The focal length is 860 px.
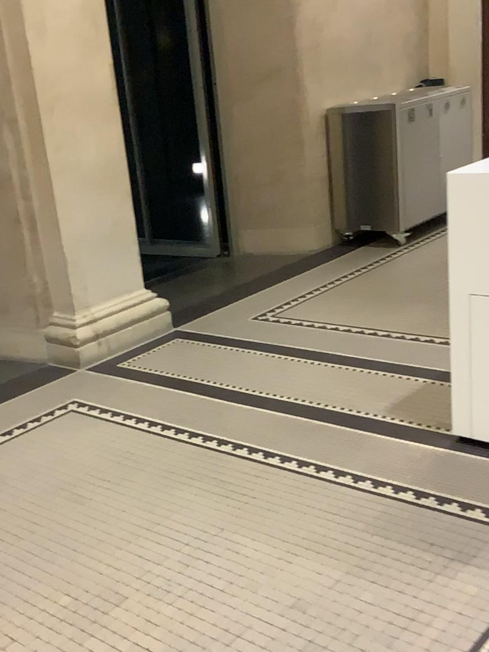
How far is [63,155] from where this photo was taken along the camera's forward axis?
4.40 meters

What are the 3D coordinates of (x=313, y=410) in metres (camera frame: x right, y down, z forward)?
(0.29, 0.36, 3.66)

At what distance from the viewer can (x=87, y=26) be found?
4359mm

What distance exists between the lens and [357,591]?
2.40 m

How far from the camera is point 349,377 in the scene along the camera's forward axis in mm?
3972

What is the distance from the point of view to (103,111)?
453 cm

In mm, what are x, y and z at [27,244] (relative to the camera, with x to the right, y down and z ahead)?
(-1153, -432, 4529)

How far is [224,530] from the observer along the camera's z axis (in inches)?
110

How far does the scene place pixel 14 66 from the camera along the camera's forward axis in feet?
13.9

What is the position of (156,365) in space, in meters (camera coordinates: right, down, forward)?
(-0.45, 0.20, 4.38)

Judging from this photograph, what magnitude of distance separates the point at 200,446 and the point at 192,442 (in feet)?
0.19

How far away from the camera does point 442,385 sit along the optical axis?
3.80m

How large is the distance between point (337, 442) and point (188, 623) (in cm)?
120

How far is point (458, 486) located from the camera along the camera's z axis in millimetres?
2924
